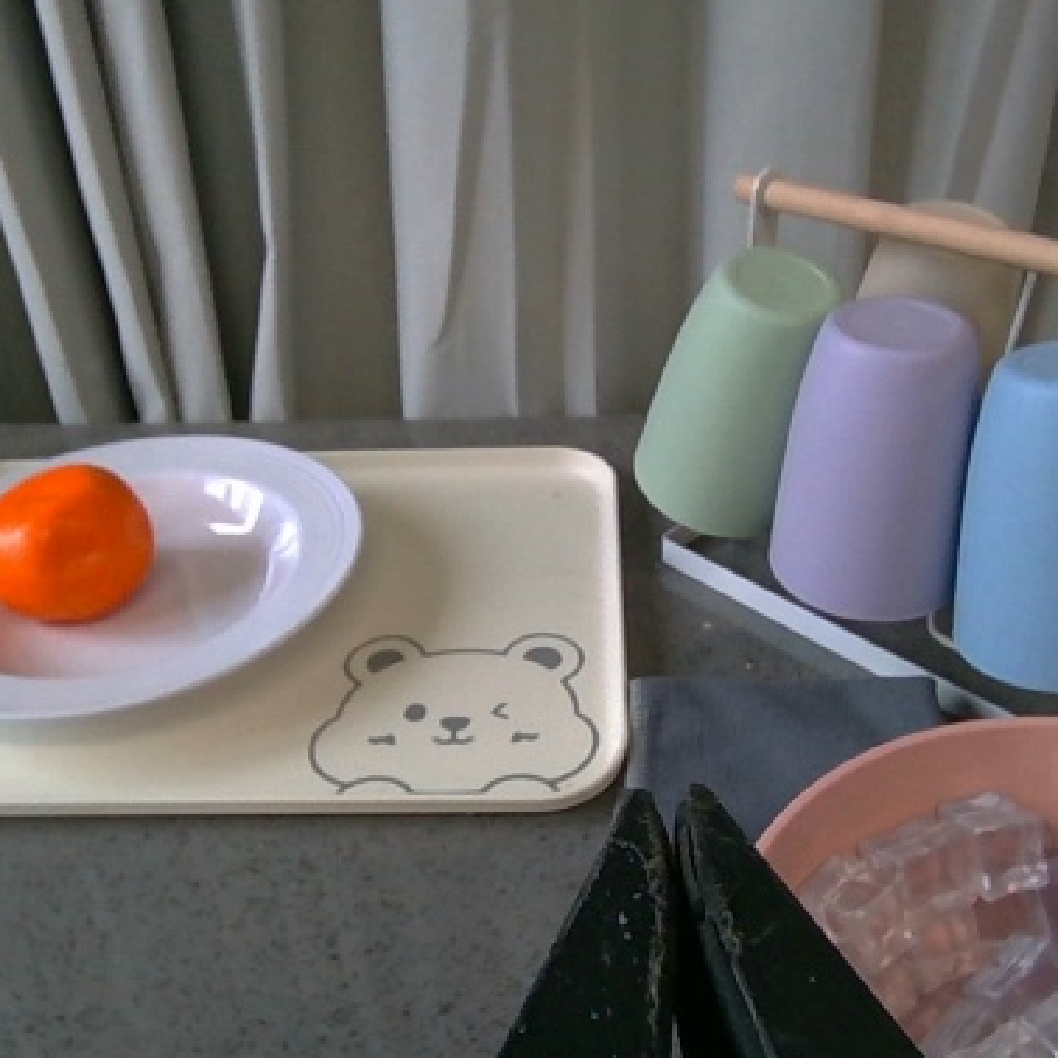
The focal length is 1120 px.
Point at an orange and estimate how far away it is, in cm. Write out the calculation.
Pixel: (65, 541)
Endpoints: (29, 476), (100, 617)
Span in pixels = √((100 − 29)² + (617 − 476)²) = 158 px
Physical span ≈ 7.0 cm
Depth = focal length × physical span ÷ span in pixels = 1120 × 7.0 ÷ 158 = 49.6 cm
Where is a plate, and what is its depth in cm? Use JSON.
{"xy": [258, 527], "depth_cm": 56.6}
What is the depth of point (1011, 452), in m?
0.363
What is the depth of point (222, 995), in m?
0.350
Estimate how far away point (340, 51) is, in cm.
58.2
